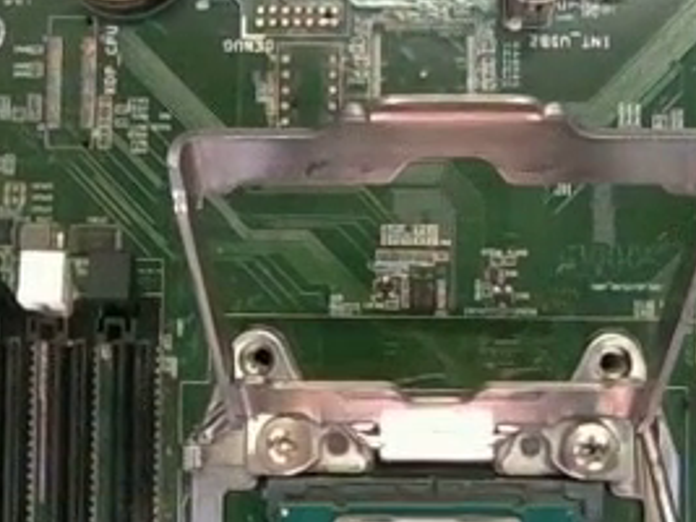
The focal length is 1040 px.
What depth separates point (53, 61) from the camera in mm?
167

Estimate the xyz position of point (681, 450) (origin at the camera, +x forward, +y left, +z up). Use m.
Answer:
(0.161, -0.052, -0.029)

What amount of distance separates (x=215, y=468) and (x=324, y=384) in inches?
0.84

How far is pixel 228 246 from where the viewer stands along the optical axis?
0.17 meters

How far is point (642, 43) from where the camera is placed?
0.536 feet

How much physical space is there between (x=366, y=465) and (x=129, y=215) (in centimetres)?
5.4

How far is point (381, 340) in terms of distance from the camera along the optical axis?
164 mm

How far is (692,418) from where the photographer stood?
16.1cm

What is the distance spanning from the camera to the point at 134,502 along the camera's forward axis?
0.16 metres

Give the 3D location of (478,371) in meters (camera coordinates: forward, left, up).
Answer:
(0.163, -0.021, -0.017)

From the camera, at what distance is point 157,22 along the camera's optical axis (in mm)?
167

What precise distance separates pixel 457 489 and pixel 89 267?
65 millimetres

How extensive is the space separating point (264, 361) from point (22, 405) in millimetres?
38

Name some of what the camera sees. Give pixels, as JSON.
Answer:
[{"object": "cpu cover", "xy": [449, 121]}]

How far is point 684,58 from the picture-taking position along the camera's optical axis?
16.3 centimetres
